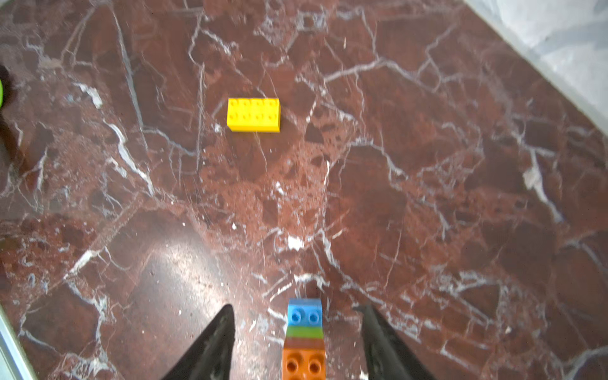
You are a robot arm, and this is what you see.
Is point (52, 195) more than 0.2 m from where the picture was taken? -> Yes.
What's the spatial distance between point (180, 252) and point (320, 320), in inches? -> Around 7.3 in.
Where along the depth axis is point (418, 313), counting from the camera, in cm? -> About 24.5 cm.
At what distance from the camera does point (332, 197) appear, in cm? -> 26.6 cm.
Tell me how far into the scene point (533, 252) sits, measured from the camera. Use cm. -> Close to 24.7 cm.
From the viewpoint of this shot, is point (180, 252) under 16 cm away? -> No.
